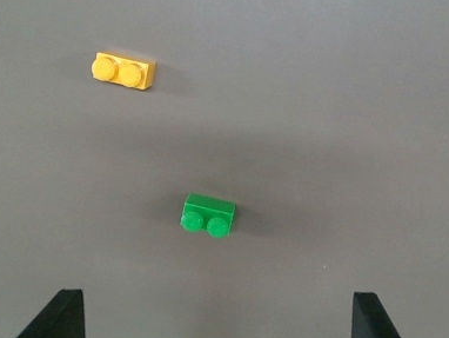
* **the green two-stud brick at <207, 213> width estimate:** 4.1 centimeters
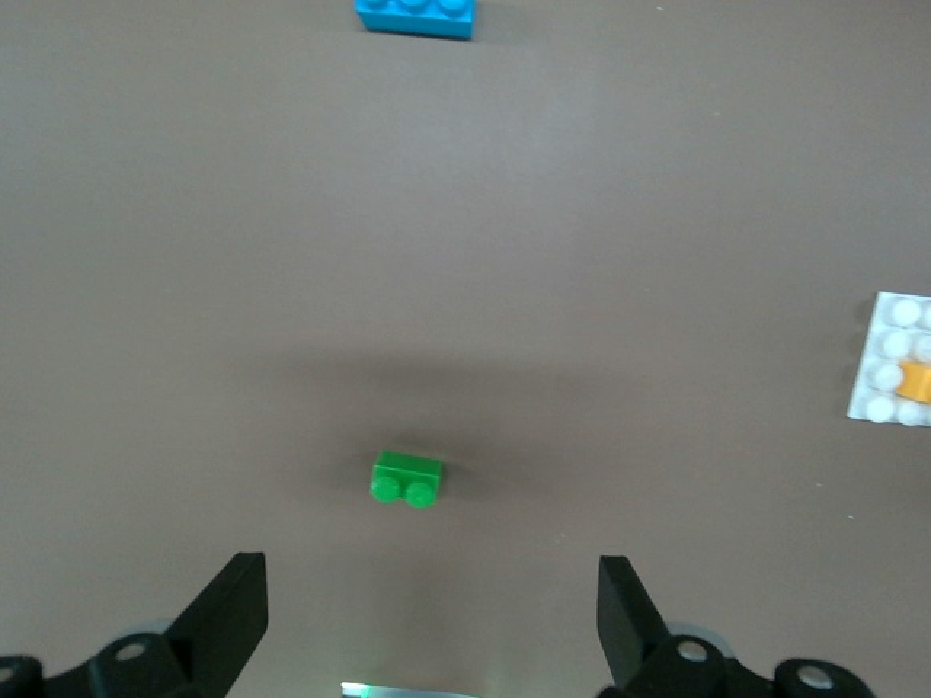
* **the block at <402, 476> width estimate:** 4.4 centimeters
